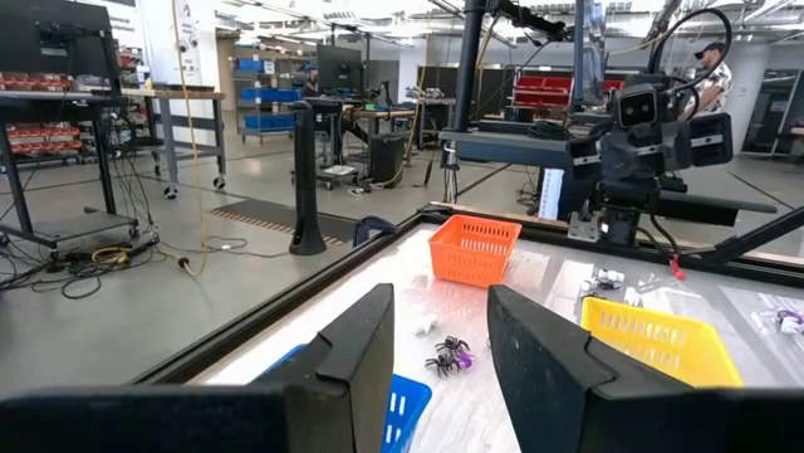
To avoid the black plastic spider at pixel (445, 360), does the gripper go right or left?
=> left
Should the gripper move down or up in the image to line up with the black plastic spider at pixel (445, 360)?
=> down
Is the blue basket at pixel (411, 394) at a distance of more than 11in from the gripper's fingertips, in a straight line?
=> no
